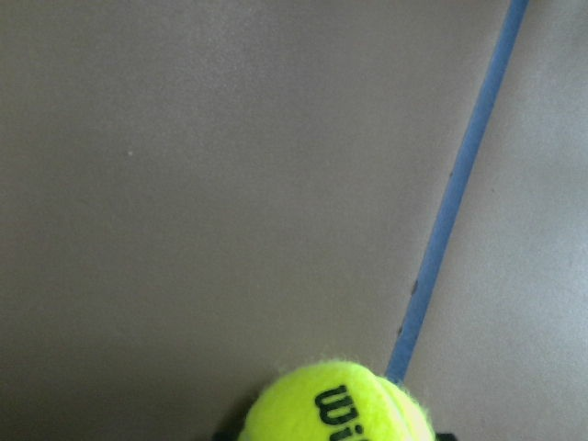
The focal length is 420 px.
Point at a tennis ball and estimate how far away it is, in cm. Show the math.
Location: (332, 400)
Opposite edges: (256, 401), (413, 401)
Size in the image = 413 − 256 = 157 px
Real size ≈ 5.2 cm
Depth = focal length × real size ÷ size in the image = 420 × 5.2 ÷ 157 = 13.9 cm
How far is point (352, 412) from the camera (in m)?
0.12
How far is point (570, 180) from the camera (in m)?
0.23
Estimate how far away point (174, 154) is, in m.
0.15
